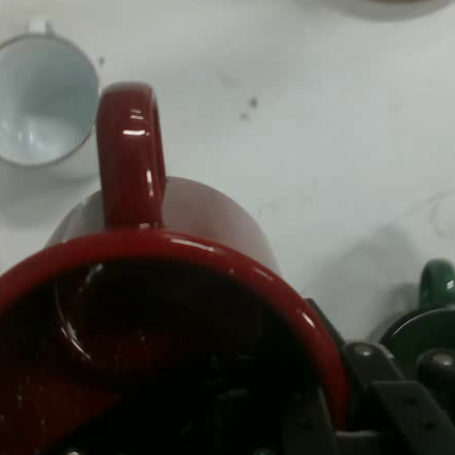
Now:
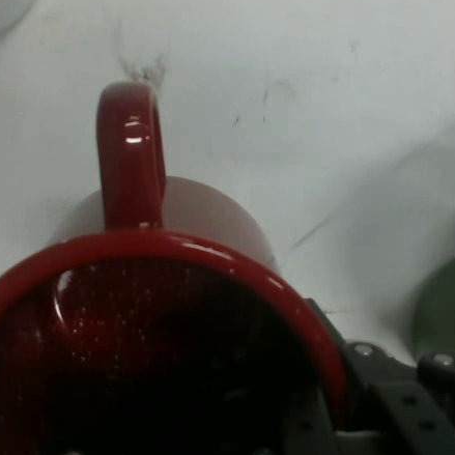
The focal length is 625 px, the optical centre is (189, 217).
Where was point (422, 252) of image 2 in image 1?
[367, 314]
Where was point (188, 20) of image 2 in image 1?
[210, 167]
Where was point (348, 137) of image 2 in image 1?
[313, 238]
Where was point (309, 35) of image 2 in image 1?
[285, 176]
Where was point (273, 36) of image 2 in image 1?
[263, 176]
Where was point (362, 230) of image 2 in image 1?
[326, 299]
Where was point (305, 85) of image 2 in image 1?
[284, 206]
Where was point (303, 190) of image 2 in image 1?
[286, 272]
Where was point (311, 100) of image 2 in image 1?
[288, 214]
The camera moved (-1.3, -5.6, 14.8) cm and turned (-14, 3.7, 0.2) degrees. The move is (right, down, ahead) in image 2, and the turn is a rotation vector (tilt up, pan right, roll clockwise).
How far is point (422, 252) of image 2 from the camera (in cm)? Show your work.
In image 1: (367, 314)
Lens distortion: small
With the camera's turn undone = (367, 314) rotated by (14, -3.7, -0.2) degrees = (323, 159)
Shift in x = 323 - 422 = -99 px
Pixels from centre = 323 - 189 = 134 px
Depth = (focal length * move right - pixels from centre * move ahead) / shift = (625 * (-1.3) - 134 * 14.8) / (-99) = (-812.5 - 1983.2) / (-99) = -2795.7 / (-99) = 28.2 cm
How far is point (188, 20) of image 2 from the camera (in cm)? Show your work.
In image 1: (210, 167)
Lens distortion: small
With the camera's turn undone = (210, 167) rotated by (14, -3.7, -0.2) degrees = (169, 7)
Shift in x = 169 - 188 = -19 px
Pixels from centre = 169 - 189 = -20 px
Depth = (focal length * move right - pixels from centre * move ahead) / shift = (625 * (-1.3) - (-20) * 14.8) / (-19) = (-812.5 - (-296)) / (-19) = -516.5 / (-19) = 27.2 cm
